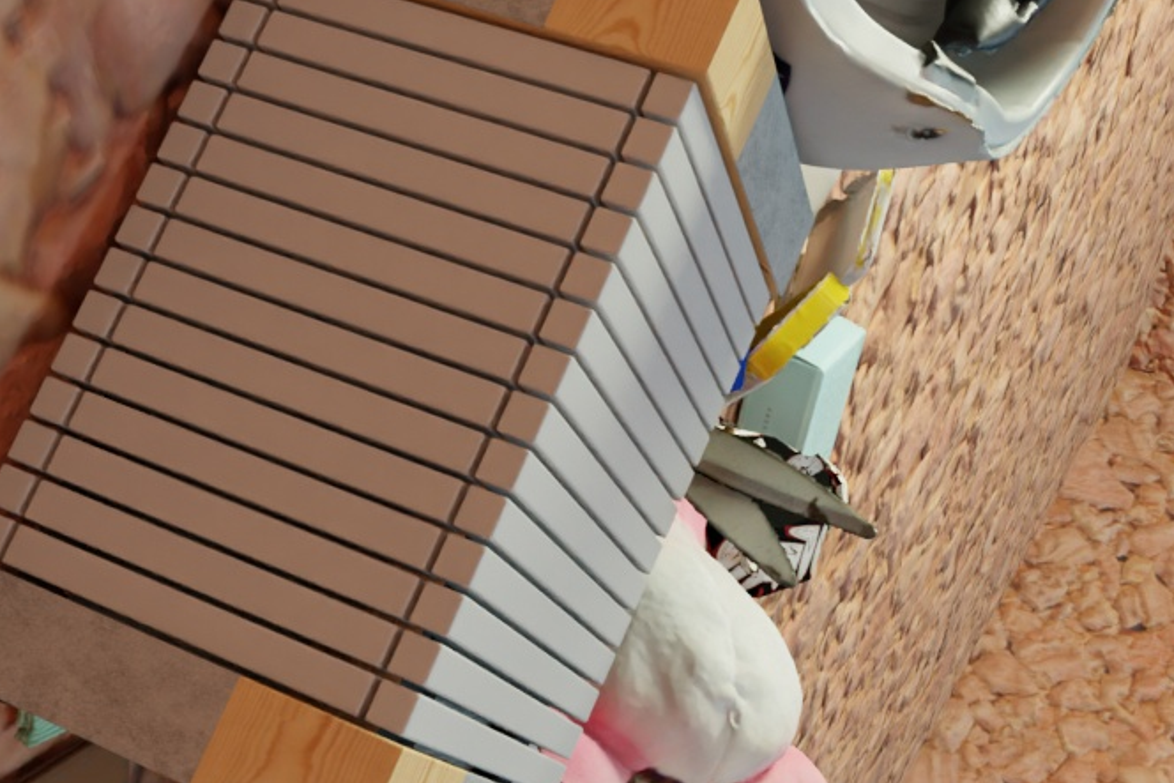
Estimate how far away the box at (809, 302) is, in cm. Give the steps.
Edge pixels: (866, 172), (742, 398)
True size ≈ 14.0 cm
Size in pixels = √((866 - 742)² + (398 - 172)²) = 258 px
Focal length ≈ 1620 px
Depth = focal length · true size / size in pixels = 1620 · 14.0 / 258 = 87.9 cm
